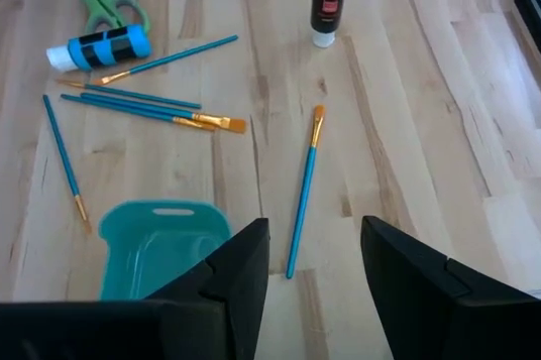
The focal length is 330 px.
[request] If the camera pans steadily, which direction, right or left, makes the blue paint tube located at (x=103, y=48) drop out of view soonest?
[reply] Right
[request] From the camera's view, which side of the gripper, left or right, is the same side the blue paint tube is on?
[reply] Left
